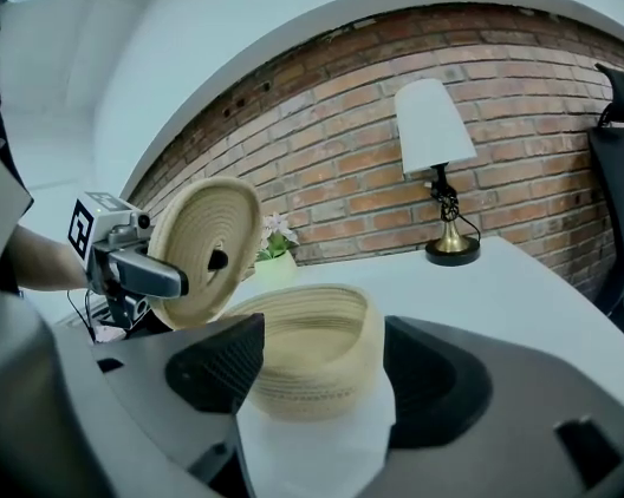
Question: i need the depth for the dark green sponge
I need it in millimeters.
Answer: Not found.

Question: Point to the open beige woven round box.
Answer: (314, 329)

